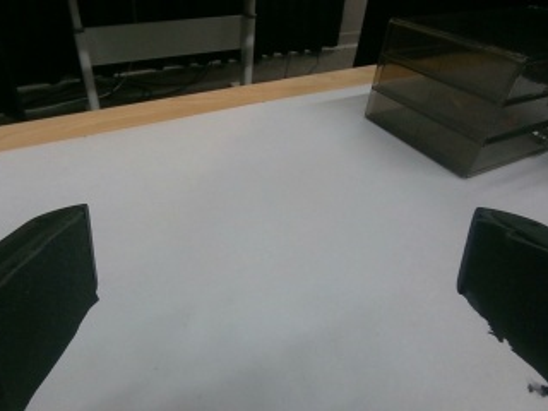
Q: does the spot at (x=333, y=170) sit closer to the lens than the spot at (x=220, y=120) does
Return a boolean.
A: True
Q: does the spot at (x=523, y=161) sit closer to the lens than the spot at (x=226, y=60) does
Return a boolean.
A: True
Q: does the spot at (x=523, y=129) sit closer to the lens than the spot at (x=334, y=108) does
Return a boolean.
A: True
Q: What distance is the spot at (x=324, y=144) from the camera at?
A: Roughly 37.0 cm.
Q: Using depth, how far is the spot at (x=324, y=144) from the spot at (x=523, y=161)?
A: Roughly 19.1 cm.
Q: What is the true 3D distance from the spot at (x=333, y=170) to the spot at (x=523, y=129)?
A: Roughly 17.0 cm.
